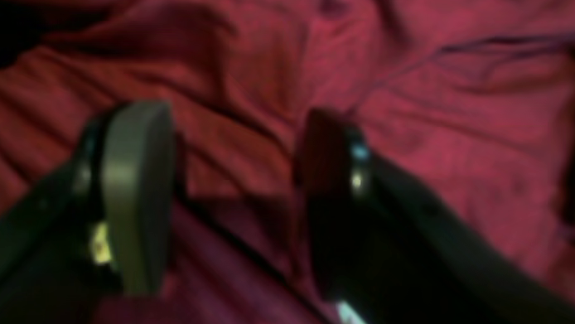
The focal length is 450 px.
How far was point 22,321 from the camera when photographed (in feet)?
0.21

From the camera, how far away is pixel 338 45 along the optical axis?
0.14 m

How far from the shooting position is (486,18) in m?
0.15

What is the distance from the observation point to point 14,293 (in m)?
0.06

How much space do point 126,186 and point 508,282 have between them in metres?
0.06

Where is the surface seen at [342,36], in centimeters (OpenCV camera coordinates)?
(1.6, -3.9, 14.4)

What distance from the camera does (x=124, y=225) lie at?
3.32 inches

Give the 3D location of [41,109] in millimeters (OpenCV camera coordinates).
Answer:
(-76, -16, 130)

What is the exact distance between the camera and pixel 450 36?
0.496 feet

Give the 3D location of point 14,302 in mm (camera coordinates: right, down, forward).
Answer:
(-39, 20, 61)

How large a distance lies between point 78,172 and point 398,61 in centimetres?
10.7

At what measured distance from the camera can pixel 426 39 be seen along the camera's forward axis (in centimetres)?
14.9

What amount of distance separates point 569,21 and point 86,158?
15.5cm

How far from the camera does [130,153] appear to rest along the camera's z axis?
0.275 feet

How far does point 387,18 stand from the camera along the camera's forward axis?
0.495 feet
